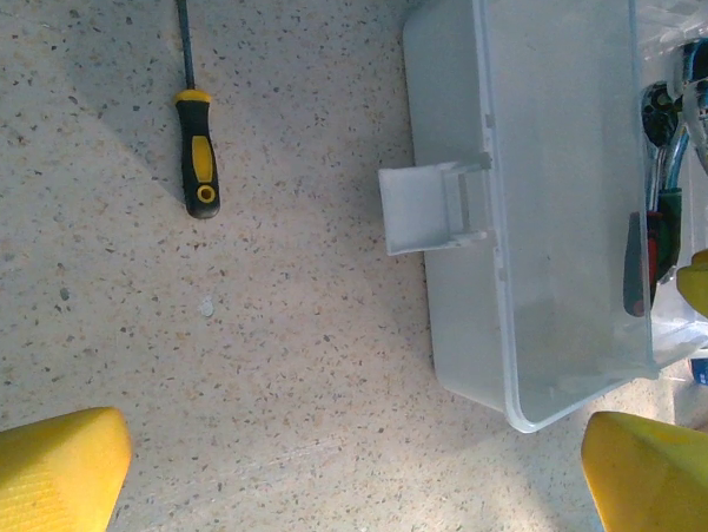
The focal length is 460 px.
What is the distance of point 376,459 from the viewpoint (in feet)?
0.957

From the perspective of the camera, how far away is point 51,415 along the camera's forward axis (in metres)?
0.198

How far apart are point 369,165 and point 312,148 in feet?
0.130

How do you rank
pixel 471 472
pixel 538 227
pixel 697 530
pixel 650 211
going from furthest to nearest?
pixel 538 227
pixel 471 472
pixel 650 211
pixel 697 530

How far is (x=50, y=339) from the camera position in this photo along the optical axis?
0.198m

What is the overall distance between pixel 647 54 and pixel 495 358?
0.236m

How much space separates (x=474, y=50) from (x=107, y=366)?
24.0cm

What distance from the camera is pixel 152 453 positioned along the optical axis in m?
0.221

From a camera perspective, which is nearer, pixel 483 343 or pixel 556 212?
pixel 483 343

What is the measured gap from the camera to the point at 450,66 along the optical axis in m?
0.255

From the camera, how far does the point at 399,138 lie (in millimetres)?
297

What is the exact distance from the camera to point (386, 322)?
0.963ft

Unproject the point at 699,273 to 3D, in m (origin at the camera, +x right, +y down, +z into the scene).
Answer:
(0.205, 0.004, 0.273)

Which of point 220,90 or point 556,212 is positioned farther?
point 556,212

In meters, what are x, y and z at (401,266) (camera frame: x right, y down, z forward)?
(0.031, 0.000, 0.299)

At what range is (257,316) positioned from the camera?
248mm

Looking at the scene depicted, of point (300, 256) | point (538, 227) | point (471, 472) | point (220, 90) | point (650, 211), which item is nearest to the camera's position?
point (220, 90)

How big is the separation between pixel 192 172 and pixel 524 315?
268mm

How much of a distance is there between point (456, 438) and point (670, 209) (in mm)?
209

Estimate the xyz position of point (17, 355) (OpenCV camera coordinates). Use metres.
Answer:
(-0.144, 0.038, 0.191)

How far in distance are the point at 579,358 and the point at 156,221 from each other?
30.3 cm

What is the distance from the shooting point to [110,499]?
0.088 metres

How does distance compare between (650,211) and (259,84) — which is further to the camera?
(650,211)
